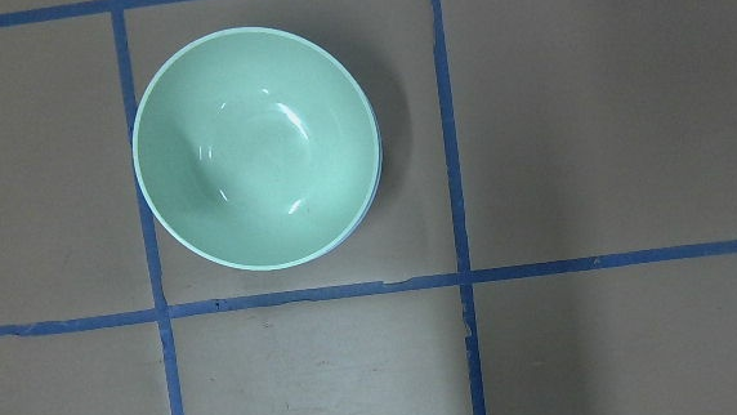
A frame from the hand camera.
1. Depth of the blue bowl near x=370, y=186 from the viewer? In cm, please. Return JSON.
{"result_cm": 38.7}
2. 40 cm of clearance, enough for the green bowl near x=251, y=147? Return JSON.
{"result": true}
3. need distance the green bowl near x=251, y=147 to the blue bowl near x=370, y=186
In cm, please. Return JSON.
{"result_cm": 11.5}
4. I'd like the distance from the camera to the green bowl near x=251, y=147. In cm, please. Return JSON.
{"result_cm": 44.5}
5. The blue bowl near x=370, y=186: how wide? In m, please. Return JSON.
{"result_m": 0.156}
